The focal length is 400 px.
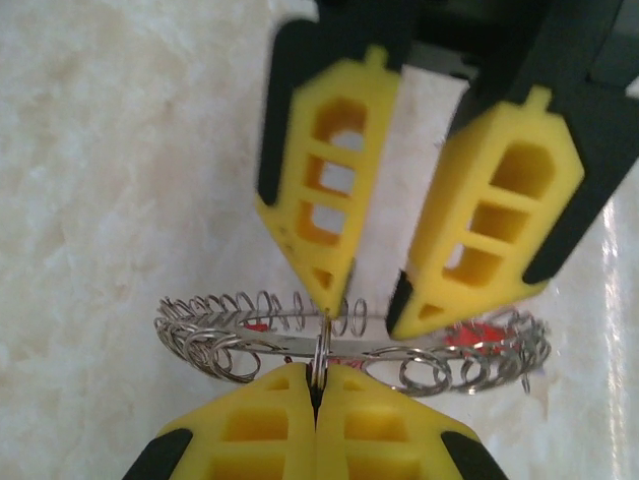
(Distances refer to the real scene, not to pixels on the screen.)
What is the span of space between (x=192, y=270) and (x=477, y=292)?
0.236 m

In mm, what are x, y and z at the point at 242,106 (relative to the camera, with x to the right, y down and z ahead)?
(-59, -103, 306)

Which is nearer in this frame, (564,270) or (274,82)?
(274,82)

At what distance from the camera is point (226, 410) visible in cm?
7.0

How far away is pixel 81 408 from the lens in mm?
290

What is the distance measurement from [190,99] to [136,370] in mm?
213

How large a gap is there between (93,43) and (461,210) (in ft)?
1.345

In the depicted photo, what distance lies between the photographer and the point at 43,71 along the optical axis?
37.6cm

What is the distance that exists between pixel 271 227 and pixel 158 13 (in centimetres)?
34.9

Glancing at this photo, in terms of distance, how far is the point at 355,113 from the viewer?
8.7cm

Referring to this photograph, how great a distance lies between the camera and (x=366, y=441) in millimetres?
62

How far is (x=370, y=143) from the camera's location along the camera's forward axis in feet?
0.266

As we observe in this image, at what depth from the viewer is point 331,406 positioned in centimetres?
7.2

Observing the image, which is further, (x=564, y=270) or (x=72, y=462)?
(x=72, y=462)

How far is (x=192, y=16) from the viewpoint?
0.339 meters

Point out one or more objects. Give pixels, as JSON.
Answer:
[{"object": "keyring", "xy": [225, 347]}]

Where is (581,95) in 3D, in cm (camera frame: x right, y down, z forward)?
(4.6, -2.5, 7.0)

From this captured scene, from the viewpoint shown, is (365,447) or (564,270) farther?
(564,270)
